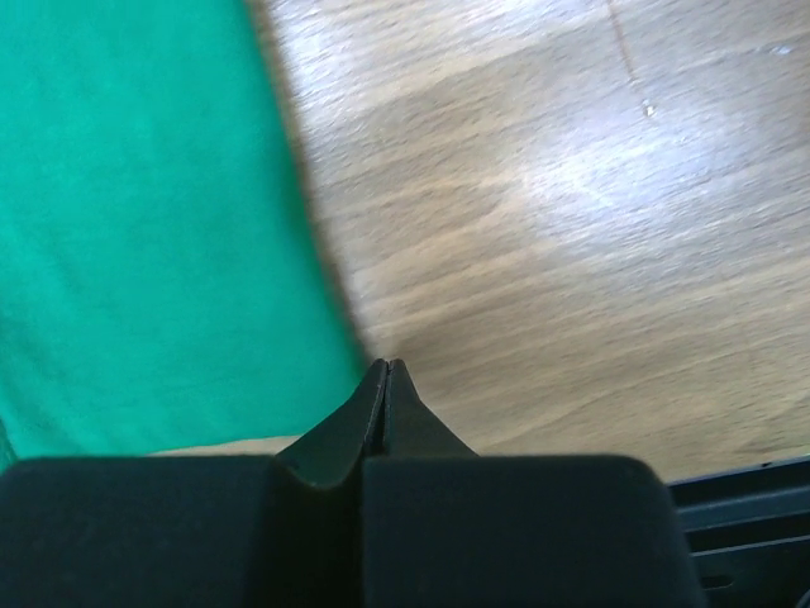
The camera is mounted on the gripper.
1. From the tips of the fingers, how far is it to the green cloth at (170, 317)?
Roughly 7.1 cm.
